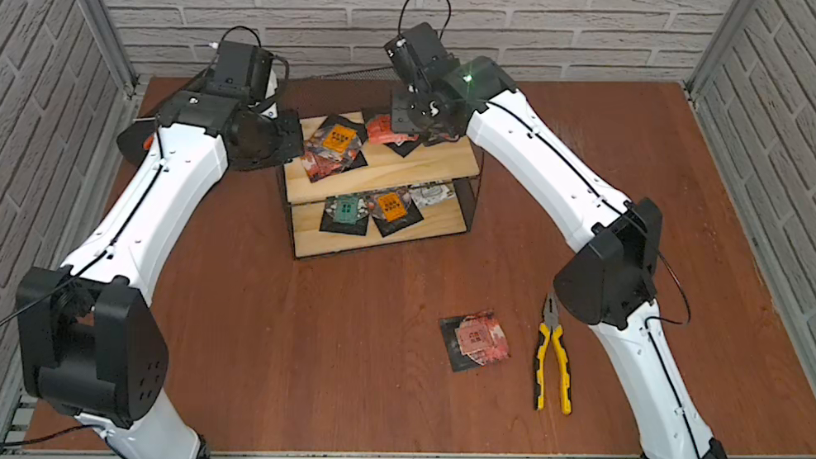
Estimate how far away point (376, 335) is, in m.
0.899
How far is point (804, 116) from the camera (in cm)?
95.7
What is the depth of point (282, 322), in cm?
91.6
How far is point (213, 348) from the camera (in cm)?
89.4
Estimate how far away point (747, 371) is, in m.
0.866
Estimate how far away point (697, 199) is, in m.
1.060
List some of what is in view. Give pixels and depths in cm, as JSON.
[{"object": "orange tea bag lower shelf", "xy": [392, 212], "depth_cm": 100.1}, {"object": "red tea bag", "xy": [317, 166], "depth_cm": 88.3}, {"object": "red tea bag", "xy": [475, 339], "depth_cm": 88.4}, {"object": "silver tea bag lower shelf", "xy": [424, 195], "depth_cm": 102.9}, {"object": "yellow black combination pliers", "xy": [551, 330], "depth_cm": 89.2}]
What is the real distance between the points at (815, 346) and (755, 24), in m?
0.555
